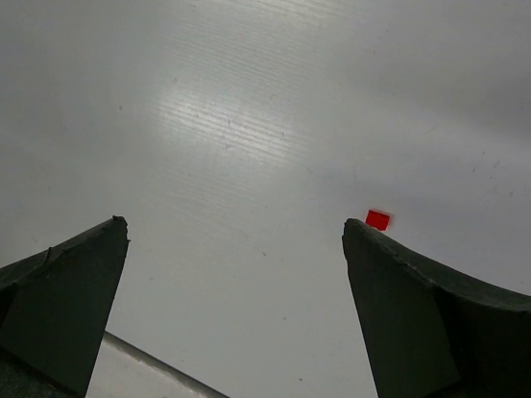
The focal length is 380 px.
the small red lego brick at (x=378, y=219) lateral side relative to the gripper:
right
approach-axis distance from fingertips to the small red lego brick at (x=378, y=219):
7.8 cm
